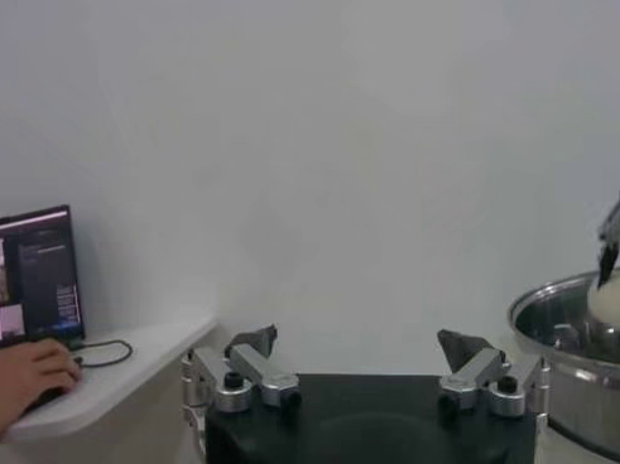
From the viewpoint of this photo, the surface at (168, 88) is 0.767 m away.
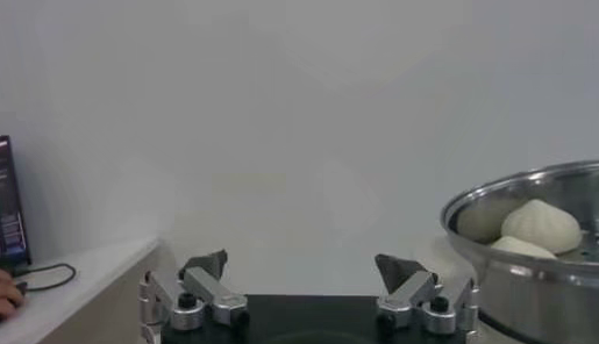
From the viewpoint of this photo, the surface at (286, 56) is 0.661 m away.
